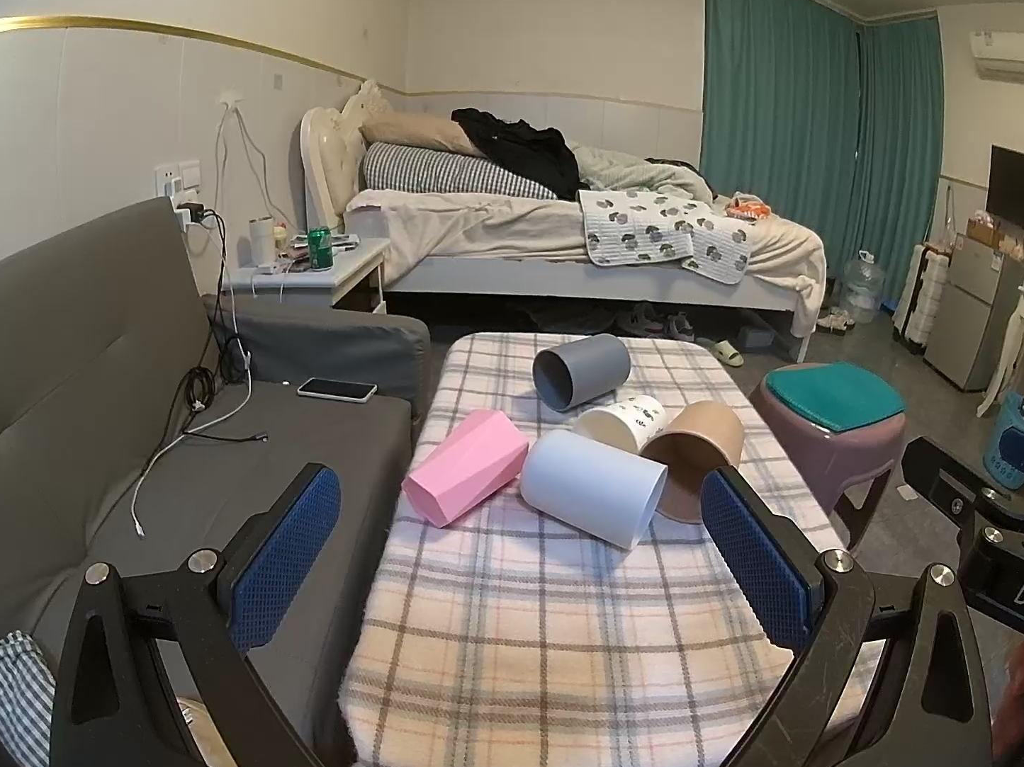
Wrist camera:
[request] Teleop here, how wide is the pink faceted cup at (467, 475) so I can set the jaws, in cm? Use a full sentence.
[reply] The pink faceted cup at (467, 475) is approximately 5.8 cm in width.
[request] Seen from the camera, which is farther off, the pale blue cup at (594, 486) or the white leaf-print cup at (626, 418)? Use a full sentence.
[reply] Measured from the camera, the farther of the pale blue cup at (594, 486) and the white leaf-print cup at (626, 418) is the white leaf-print cup.
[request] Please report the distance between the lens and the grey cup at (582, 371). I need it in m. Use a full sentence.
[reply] The grey cup at (582, 371) appears at a camera distance of 0.463 m.
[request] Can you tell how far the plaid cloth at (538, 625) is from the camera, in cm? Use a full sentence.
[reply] The camera is separated from the plaid cloth at (538, 625) by 24.8 cm.
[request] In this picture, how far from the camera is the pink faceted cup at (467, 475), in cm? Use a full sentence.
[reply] From where the picture was taken, the pink faceted cup at (467, 475) is about 32.0 cm away.
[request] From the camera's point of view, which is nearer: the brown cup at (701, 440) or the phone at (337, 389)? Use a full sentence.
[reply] Out of the brown cup at (701, 440) and the phone at (337, 389), closest to the camera is the brown cup.
